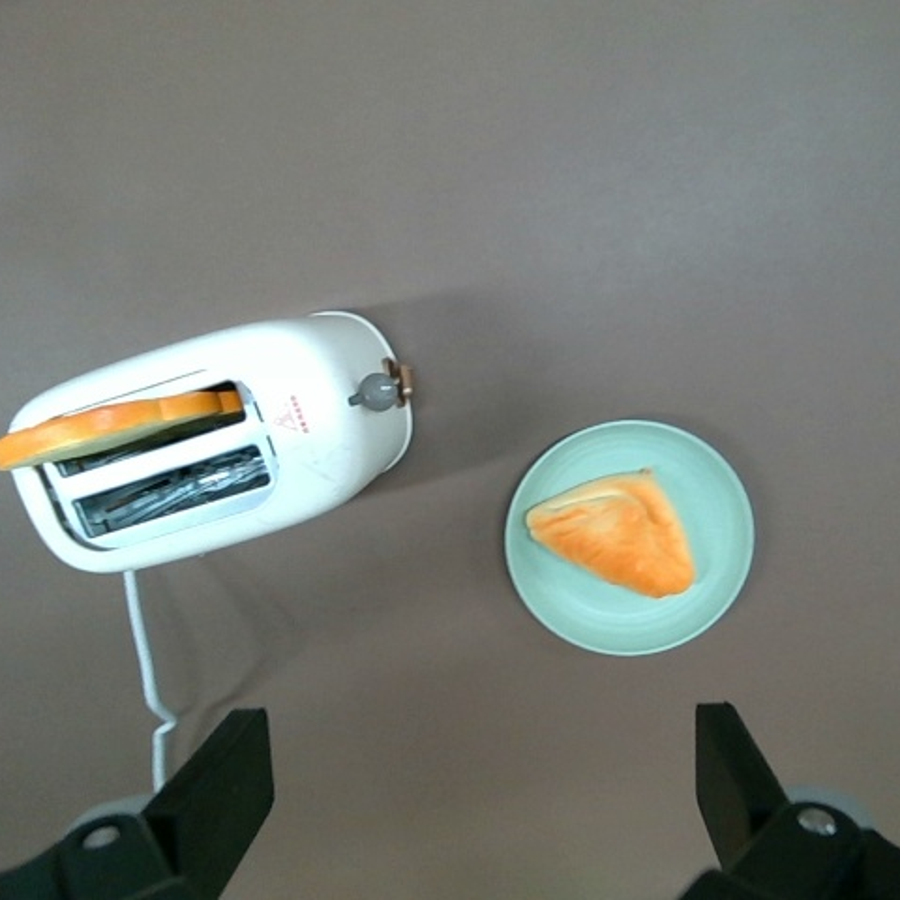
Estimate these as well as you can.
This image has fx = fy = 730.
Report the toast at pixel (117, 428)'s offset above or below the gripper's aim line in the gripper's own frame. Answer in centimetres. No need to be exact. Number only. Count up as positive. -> 4
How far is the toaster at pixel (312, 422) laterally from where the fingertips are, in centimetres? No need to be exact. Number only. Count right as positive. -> -13
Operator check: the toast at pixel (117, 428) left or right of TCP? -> left
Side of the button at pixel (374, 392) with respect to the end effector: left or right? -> left
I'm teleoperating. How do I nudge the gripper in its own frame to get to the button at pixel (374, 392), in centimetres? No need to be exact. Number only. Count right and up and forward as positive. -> (-9, 5, 30)
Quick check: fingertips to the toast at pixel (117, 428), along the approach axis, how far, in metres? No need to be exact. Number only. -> 0.22
